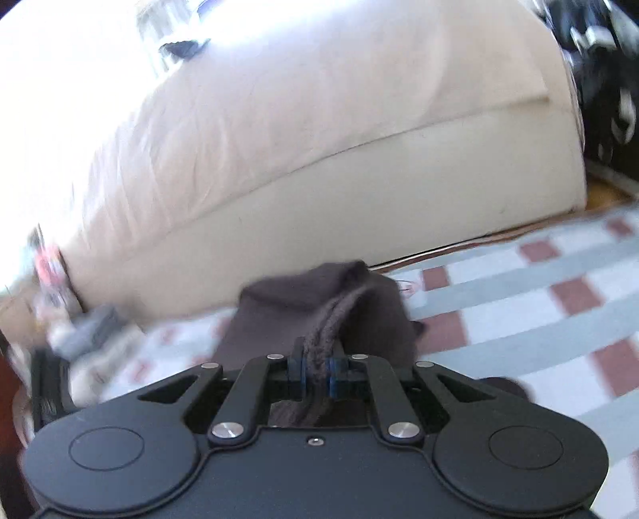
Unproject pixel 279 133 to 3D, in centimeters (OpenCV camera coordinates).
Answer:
(-6.1, -26.4, 48.8)

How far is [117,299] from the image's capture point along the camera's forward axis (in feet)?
2.658

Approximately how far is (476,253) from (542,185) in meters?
0.209

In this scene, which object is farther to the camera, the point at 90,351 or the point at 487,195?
the point at 90,351

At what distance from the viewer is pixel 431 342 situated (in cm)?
33.1

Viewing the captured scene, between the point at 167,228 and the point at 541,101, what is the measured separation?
82.7 centimetres

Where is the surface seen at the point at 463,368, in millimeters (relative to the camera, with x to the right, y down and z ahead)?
(157, 91, 278)

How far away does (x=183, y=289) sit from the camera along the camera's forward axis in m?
0.721

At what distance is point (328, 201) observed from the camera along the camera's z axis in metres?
0.537

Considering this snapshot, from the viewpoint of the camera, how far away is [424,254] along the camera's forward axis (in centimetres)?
53.1

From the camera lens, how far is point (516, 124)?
0.382 meters

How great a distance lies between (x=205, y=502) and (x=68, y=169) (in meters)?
1.038

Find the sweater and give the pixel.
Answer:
(332, 315)

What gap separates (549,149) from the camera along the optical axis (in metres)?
0.384

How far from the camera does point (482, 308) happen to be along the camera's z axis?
338 mm

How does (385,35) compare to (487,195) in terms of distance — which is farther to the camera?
(487,195)

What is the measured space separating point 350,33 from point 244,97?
0.223m

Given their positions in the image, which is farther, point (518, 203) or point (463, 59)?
point (518, 203)
